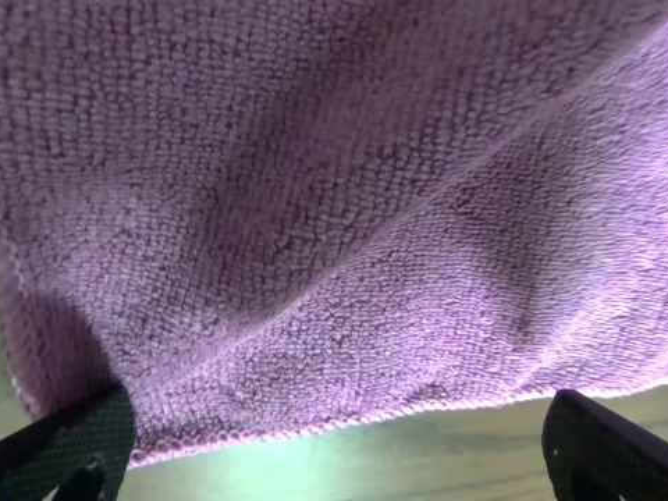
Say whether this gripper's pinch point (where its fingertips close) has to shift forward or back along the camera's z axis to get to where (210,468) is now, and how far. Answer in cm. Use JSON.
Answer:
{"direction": "forward", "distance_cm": 2.1}

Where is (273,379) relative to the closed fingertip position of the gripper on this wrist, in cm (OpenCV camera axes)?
(-1.3, -0.5, 0.6)

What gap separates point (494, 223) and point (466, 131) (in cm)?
2.5

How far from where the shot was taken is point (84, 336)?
85 mm

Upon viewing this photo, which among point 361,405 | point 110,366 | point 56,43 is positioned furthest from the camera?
point 361,405

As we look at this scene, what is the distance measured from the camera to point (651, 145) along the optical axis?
95 millimetres

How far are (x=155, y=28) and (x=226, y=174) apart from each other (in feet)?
0.082

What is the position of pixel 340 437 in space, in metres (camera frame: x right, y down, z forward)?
(0.002, 0.050, 0.121)

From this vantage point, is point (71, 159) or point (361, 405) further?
point (361, 405)

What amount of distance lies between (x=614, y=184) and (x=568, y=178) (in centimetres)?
1.2

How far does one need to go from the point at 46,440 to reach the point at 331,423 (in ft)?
0.205

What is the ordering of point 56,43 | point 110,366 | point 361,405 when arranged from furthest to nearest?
point 361,405 > point 110,366 > point 56,43

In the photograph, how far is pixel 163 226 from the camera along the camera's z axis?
0.081m

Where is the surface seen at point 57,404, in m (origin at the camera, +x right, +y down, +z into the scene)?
(-0.055, 0.031, 0.089)

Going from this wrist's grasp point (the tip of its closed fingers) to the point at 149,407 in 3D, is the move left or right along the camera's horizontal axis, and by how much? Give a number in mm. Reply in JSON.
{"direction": "left", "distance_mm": 39}

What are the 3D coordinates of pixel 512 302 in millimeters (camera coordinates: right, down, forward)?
(42, 12, 106)

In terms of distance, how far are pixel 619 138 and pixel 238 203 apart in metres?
0.079

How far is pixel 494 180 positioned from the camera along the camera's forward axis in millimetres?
93

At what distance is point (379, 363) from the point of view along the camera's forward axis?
10.7 centimetres

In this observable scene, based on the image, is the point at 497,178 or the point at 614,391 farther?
the point at 614,391

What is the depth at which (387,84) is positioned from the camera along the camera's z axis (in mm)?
78

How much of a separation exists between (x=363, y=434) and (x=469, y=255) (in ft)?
0.193

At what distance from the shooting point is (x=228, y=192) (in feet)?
0.268

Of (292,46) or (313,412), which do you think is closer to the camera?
(292,46)

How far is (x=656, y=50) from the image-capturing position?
0.284 feet

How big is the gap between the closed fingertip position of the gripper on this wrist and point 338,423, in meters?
0.020

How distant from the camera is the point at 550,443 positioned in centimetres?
9.2
